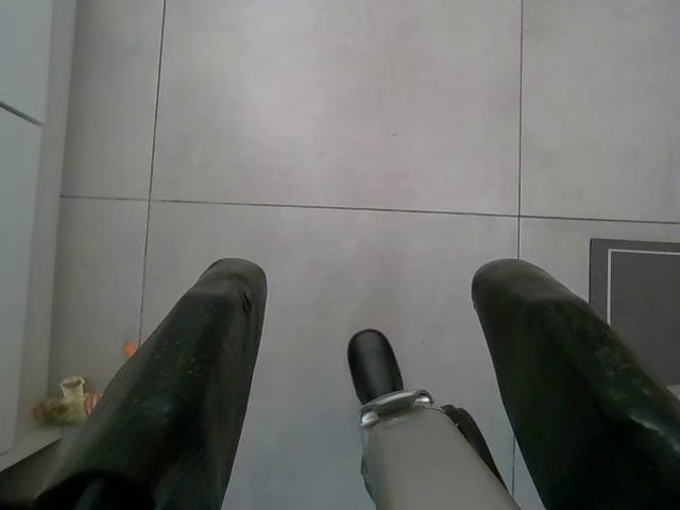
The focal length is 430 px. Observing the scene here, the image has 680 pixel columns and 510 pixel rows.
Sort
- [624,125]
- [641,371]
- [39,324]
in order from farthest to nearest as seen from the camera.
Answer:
1. [624,125]
2. [39,324]
3. [641,371]

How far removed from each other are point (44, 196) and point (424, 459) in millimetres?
572

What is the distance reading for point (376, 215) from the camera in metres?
0.653

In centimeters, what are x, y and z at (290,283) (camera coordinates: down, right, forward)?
(4.3, -7.9, 64.5)

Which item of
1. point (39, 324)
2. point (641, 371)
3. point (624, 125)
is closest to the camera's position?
point (641, 371)

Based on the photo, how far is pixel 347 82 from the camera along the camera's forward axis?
66.7 centimetres

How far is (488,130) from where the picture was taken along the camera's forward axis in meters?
0.664

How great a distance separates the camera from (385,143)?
66.1 centimetres

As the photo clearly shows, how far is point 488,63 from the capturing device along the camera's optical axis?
0.671 m

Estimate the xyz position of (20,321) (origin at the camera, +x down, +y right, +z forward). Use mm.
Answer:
(84, -400, 533)

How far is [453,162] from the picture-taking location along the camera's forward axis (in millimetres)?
660

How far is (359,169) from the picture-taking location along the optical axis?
658 mm

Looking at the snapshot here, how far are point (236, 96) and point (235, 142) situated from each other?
7.4 centimetres

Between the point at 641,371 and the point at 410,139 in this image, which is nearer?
the point at 641,371

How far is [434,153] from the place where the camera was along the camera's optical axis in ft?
2.167

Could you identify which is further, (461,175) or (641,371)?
(461,175)

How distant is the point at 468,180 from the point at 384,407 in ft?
1.417

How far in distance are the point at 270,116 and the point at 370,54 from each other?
0.599 ft

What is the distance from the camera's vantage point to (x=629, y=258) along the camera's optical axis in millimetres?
647

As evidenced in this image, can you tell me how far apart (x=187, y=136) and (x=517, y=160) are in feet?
1.664

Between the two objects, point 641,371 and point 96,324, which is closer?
point 641,371

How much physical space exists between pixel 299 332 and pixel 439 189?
30.0 centimetres

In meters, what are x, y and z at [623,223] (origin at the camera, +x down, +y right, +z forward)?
(-0.046, 0.425, 0.655)
